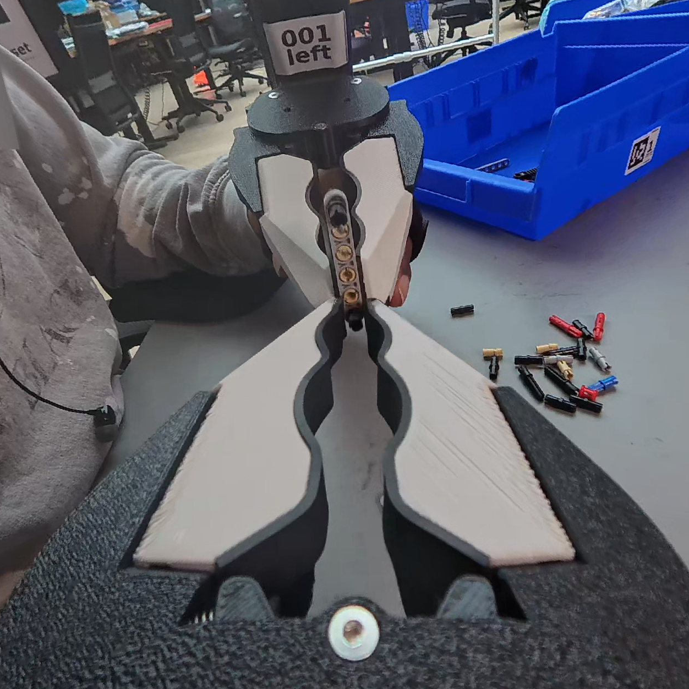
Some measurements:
camera range gap point (11, 492) over point (169, 583) (centimetres): 16
point (133, 247) depth estimate (centimetres): 39
point (107, 10) or point (529, 379) in front: point (529, 379)
